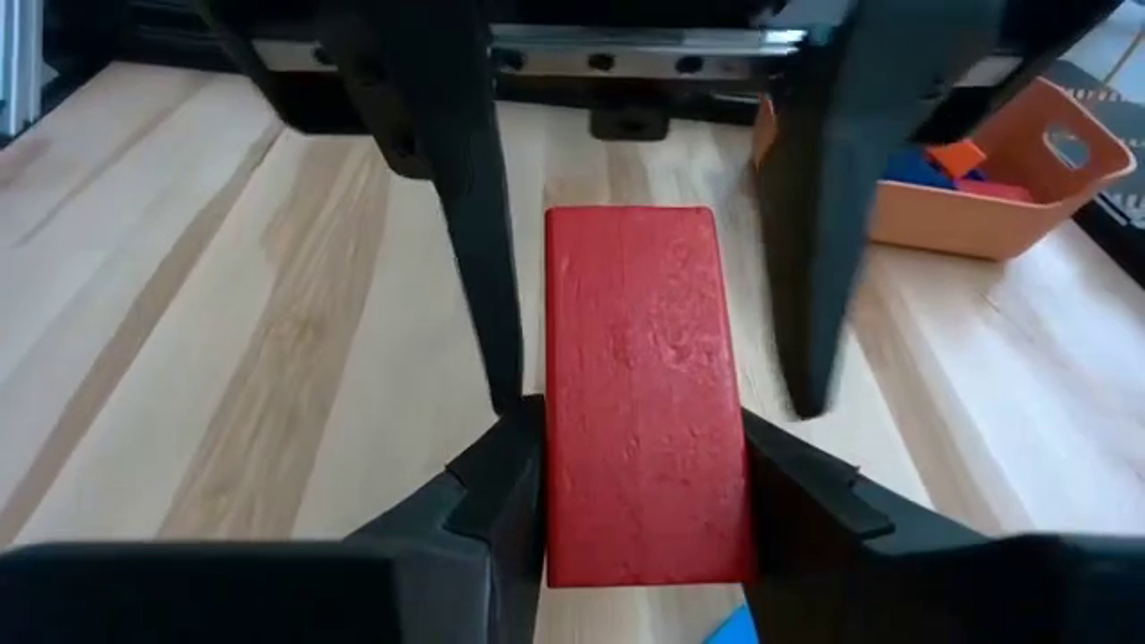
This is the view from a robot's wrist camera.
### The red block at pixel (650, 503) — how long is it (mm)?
About 60 mm

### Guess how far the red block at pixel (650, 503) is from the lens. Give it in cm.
About 8.1 cm

